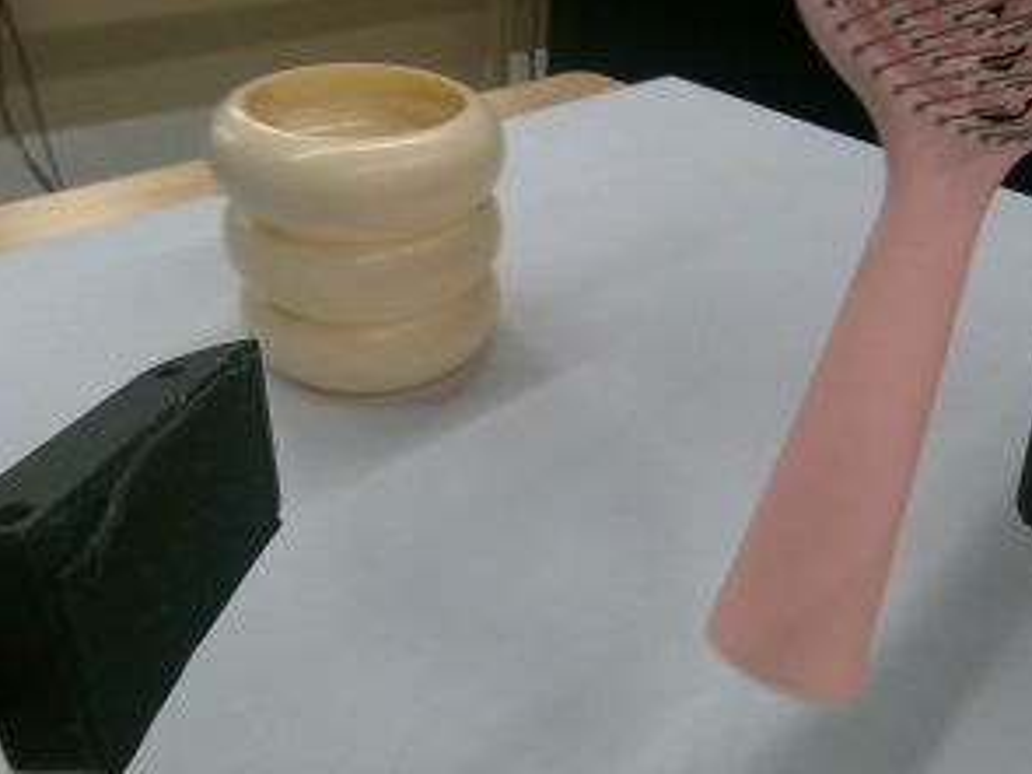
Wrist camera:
the cream holder @ (x=351, y=148) est. width (mm) ... 96
camera proximity the cream holder @ (x=351, y=148) vs the brush handle @ (x=893, y=365) ... brush handle
estimated 3D distance, the pink hairbrush @ (x=991, y=33) to the brush handle @ (x=893, y=365) (mm) ... 62
